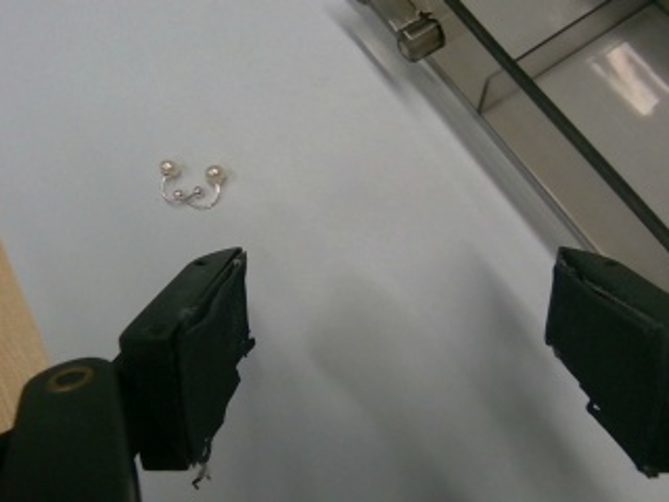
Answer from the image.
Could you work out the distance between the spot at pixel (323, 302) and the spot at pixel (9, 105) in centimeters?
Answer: 12.8
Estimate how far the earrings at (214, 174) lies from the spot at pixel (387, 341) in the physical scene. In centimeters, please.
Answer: 7.3
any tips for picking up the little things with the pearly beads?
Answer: grip them gently by a bead, since the thin curved wire could bend easily.
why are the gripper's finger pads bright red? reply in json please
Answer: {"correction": "the gripper's finger pads aren't bright red, they're black"}
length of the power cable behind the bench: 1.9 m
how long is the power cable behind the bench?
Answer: the power cable behind the bench is 1.9 m long.
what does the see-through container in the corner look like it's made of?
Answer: it looks like clear glass or plastic panels with metal-looking edging.
